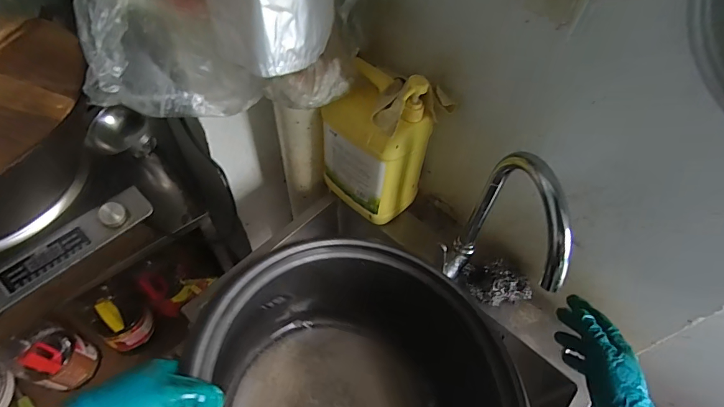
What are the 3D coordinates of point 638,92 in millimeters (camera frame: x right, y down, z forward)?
(297, -119, 420)

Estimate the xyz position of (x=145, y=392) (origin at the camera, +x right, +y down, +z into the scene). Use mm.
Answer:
(-173, 151, 313)

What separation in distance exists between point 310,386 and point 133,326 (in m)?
0.569

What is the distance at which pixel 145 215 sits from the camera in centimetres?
67.8

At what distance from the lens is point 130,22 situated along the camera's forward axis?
0.484m

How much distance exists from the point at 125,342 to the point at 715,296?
1071 mm

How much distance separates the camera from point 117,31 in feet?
1.559

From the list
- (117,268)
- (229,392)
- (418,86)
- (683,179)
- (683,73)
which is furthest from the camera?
(117,268)

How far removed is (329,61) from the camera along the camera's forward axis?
1.916 feet

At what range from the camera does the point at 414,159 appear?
687 mm

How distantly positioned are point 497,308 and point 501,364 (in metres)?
0.238

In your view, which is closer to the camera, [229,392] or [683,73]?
[683,73]

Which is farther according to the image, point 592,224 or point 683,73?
point 592,224

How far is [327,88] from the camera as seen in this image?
1.981 feet

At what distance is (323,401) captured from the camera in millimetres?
527

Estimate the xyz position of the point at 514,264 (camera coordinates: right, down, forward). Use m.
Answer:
(0.273, 0.110, 0.701)

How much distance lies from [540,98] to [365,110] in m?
0.255

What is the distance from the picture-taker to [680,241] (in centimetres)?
47.3

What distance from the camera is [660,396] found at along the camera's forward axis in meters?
1.017

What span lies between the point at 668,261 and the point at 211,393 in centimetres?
55.3

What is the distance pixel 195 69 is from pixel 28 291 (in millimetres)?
422

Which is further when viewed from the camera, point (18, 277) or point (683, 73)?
point (18, 277)

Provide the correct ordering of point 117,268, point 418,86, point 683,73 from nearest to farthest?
point 683,73 < point 418,86 < point 117,268
